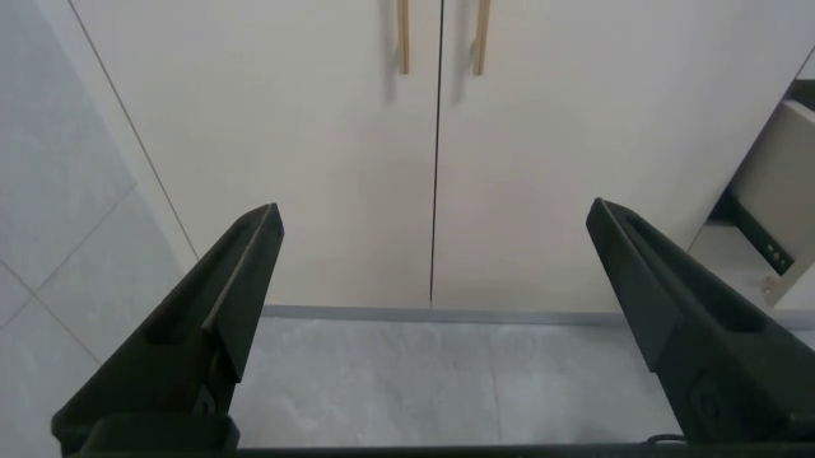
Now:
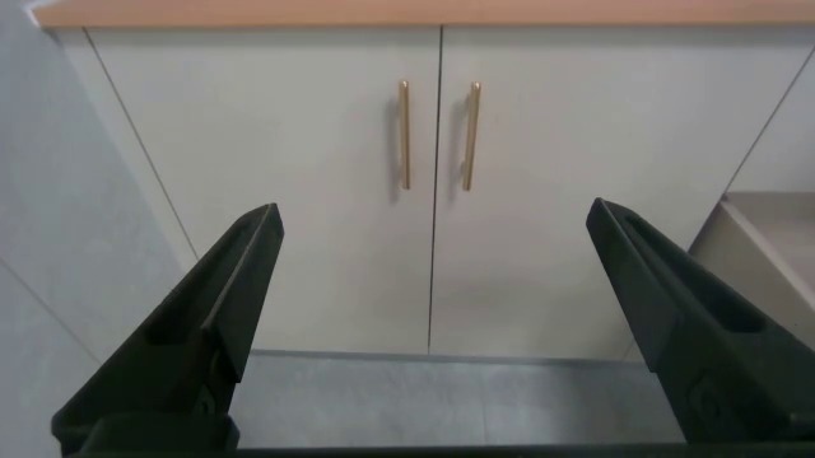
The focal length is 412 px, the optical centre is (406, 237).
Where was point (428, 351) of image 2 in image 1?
[430, 306]
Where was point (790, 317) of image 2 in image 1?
out of view
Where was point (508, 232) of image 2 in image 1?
[525, 144]
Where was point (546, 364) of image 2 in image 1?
[562, 324]
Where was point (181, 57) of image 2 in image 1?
out of view
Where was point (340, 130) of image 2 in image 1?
out of view
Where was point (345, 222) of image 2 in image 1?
[333, 131]
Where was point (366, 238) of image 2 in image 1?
[357, 154]
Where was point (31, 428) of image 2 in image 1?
out of view
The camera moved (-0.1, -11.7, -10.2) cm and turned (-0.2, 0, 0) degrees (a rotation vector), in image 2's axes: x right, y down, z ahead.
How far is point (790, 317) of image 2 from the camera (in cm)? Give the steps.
In image 1: out of view, so can't triangulate
Depth by eye ≈ 47.6 cm
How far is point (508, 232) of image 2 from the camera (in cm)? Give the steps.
In image 1: (525, 144)
Lens distortion: small
With the camera's turn undone = (525, 144) rotated by (0.2, 0, 0) degrees = (525, 142)
Parallax in y = 142 - 232 = -90 px
Pixels from centre = 142 - 237 = -95 px
Depth = (focal length × move down - pixels from centre × move ahead) / parallax = (412 × (-11.7) - (-95) × (-10.2)) / (-90) = (-4820.4 - 969) / (-90) = -5789.4 / (-90) = 64.3 cm
